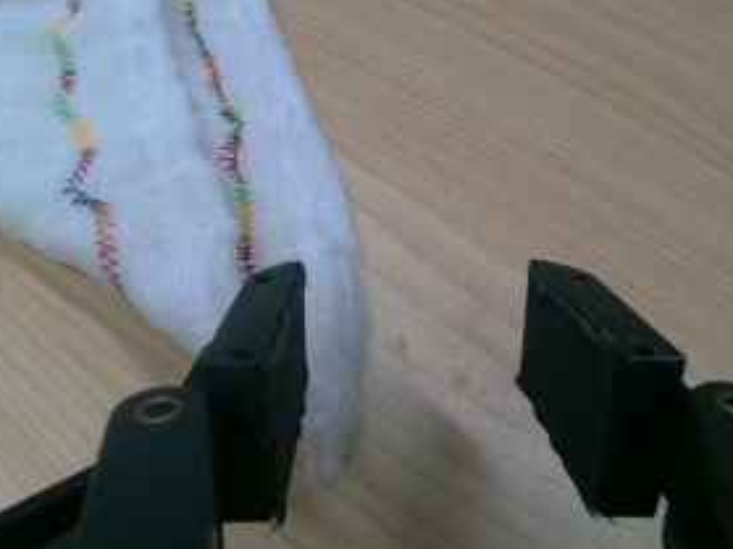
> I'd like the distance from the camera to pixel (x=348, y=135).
About 16.9cm.
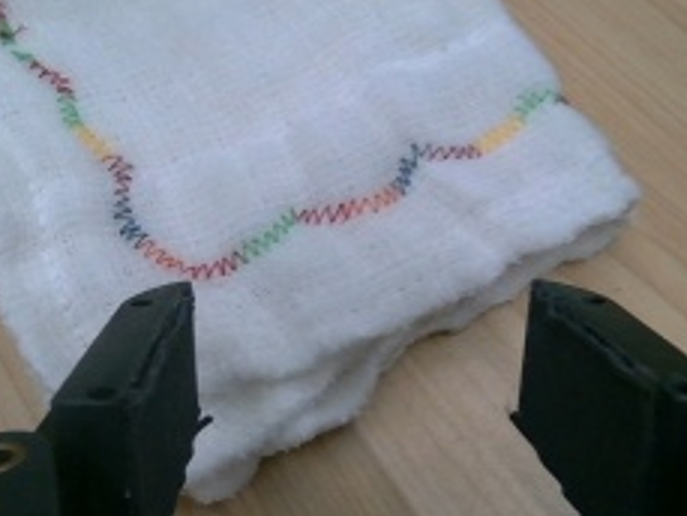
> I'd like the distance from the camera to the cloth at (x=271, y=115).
About 14.7cm.
